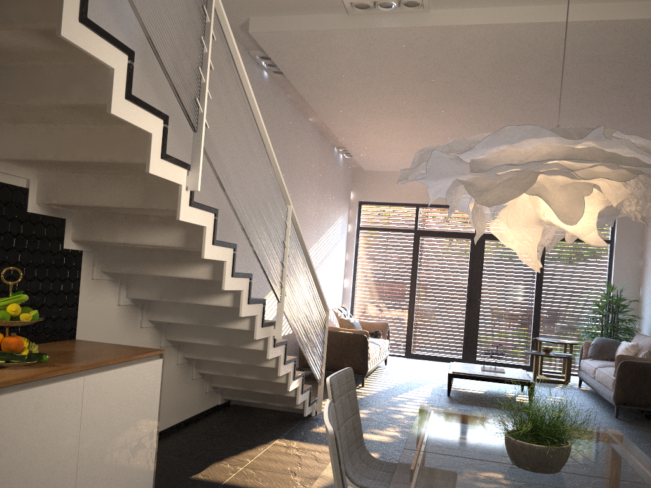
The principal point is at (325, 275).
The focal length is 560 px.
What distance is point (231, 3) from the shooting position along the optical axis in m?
4.60

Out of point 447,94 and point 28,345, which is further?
point 447,94

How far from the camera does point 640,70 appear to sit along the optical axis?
4998 mm

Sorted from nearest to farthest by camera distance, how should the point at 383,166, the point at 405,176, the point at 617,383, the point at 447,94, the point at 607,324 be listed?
the point at 405,176 → the point at 447,94 → the point at 617,383 → the point at 607,324 → the point at 383,166

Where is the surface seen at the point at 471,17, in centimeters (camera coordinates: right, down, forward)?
(113, -200, 437)

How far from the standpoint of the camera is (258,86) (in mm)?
5905

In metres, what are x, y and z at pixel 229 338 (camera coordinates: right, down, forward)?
(-0.73, 0.48, 4.27)

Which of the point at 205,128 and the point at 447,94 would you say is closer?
the point at 205,128

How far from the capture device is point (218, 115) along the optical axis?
9.57 feet

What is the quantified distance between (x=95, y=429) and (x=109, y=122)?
1.42 metres

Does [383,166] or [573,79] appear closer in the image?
[573,79]

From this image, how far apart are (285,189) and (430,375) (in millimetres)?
5533

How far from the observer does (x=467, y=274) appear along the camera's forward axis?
1042 centimetres

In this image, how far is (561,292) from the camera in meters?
10.0

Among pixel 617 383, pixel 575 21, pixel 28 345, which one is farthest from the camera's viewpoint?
pixel 617 383

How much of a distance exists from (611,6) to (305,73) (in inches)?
110

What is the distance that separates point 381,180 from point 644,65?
19.8 feet

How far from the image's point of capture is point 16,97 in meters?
2.31

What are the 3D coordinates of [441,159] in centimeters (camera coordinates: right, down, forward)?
(40, -40, 194)

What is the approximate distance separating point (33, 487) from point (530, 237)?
2177 mm

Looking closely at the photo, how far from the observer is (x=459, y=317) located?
411 inches

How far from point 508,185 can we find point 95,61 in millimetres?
1651

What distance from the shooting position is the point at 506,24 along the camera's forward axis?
432cm
